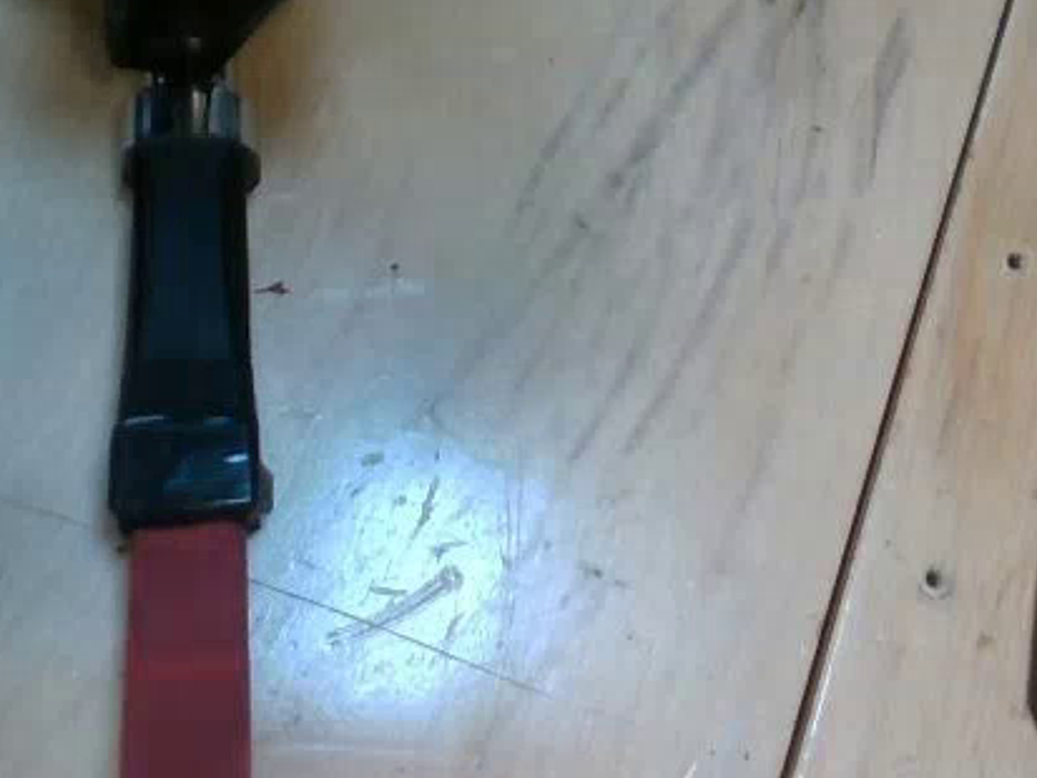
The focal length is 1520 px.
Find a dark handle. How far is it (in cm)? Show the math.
Pixel: (187, 445)
Opposite edges: (189, 136), (189, 523)
Span in the image = 523 - 136 = 387 px
Actual span ≈ 7.1 cm
Distance = focal length * actual span / span in the image = 1520 * 7.1 / 387 = 27.9 cm
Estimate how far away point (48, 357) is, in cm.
28.9
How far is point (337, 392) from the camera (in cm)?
29.5
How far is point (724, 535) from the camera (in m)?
0.30
